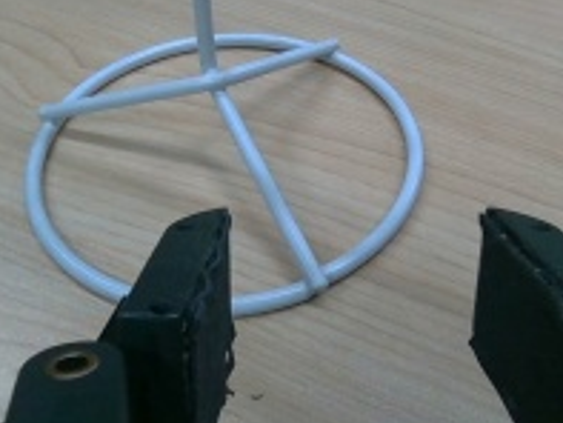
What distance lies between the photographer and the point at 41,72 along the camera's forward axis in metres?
0.256

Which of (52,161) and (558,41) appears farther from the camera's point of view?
(558,41)

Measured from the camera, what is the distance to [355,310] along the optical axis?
0.176 meters

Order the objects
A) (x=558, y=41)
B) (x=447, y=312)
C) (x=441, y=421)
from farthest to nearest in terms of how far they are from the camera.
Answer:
1. (x=558, y=41)
2. (x=447, y=312)
3. (x=441, y=421)

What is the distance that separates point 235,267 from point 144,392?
11.4 centimetres

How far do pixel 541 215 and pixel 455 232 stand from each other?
0.098 feet

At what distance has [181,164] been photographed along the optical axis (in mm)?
218

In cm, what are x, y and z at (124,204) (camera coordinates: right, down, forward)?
(-5.1, -0.2, 20.6)

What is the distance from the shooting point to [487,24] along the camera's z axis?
27.1 cm

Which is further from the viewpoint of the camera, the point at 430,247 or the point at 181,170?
the point at 181,170

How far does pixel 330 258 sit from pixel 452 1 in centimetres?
16.0

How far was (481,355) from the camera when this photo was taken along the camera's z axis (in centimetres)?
10.1

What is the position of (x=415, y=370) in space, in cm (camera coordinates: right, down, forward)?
(3.6, 4.2, 16.3)

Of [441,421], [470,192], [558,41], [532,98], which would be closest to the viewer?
[441,421]

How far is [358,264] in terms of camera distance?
0.184m

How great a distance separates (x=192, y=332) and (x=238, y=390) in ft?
0.309

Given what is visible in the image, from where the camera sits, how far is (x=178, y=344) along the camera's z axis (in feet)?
0.235

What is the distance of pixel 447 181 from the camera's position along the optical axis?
0.685ft

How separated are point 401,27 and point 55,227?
0.167 metres

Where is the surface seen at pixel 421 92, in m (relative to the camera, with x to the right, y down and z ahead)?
(0.055, -0.046, 0.240)

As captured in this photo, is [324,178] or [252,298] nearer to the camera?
[252,298]

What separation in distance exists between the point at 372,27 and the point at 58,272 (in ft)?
0.552

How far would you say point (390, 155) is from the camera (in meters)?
0.217
